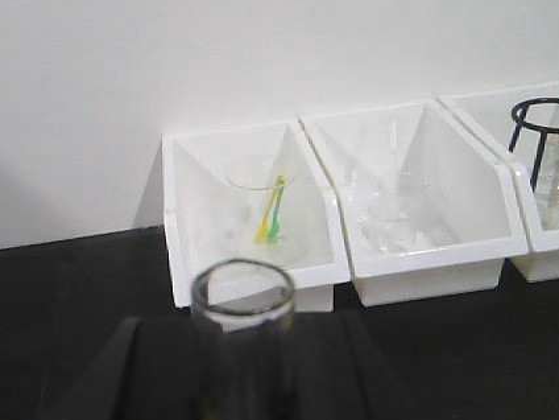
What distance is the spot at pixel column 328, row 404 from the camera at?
8.9 cm
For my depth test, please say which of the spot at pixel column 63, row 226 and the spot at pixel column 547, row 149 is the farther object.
the spot at pixel column 63, row 226
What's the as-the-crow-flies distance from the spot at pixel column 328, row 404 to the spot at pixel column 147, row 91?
65.3 cm
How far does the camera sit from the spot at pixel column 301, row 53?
71.4 cm
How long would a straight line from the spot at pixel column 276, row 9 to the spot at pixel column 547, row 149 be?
30.8 cm
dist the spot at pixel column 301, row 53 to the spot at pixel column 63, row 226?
34.5 cm
